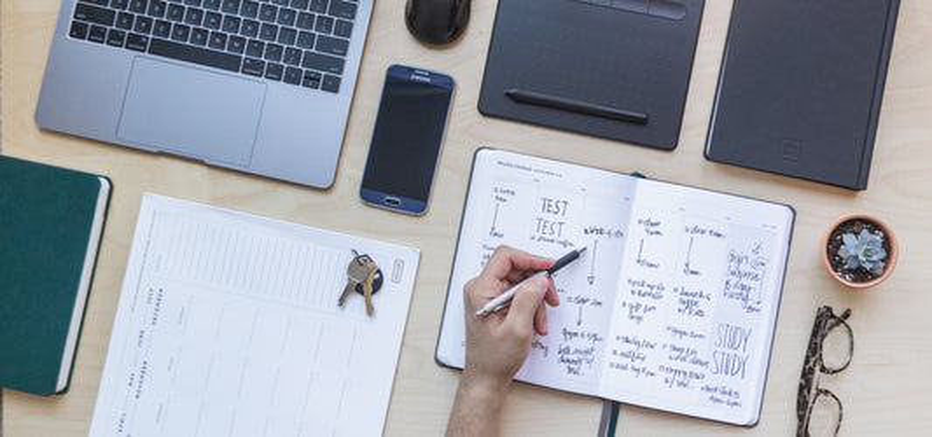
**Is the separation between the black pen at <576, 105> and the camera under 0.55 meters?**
no

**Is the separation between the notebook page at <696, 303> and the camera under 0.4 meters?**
no

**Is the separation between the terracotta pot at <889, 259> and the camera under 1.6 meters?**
yes

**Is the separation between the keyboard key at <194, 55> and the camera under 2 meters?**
yes

